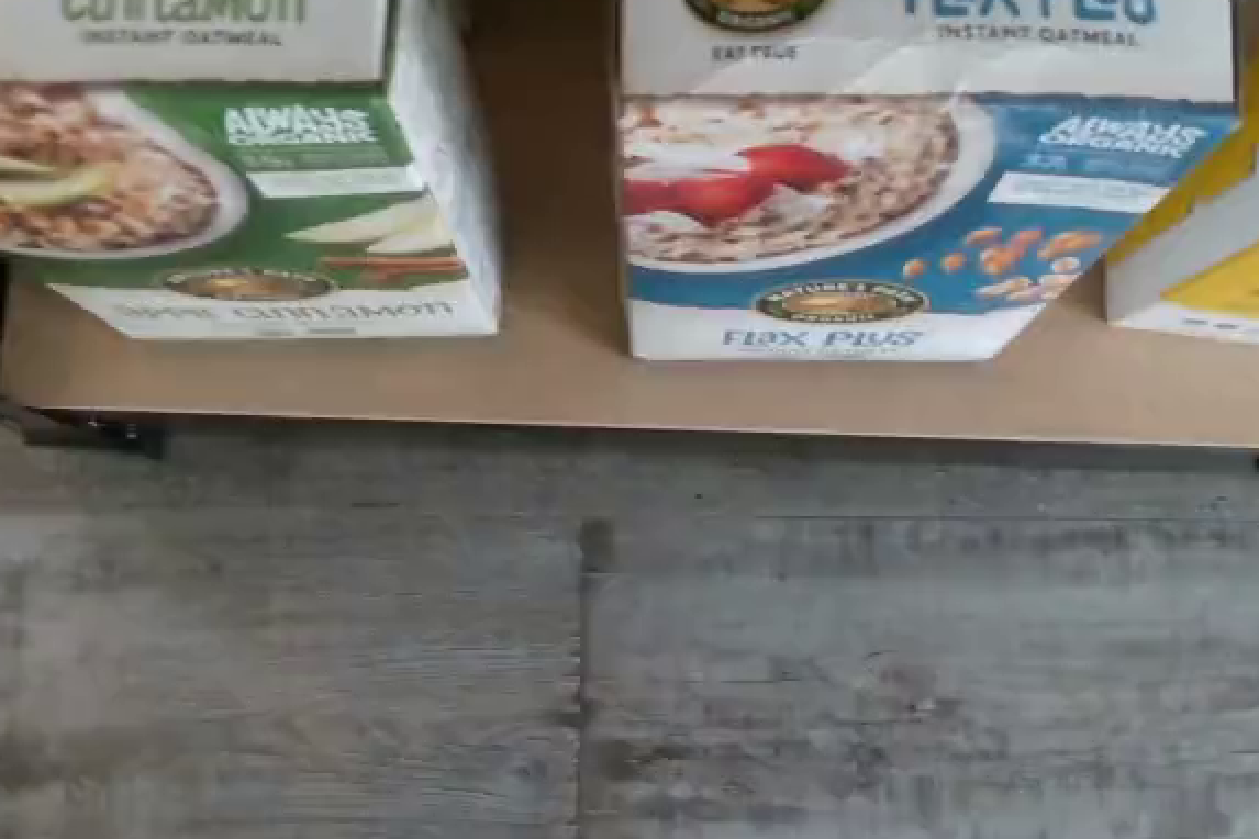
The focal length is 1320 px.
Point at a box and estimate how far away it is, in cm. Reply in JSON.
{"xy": [904, 110], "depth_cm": 26.8}
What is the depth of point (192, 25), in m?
0.265
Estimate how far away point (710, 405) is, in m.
0.461
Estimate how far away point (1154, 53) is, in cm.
26.3
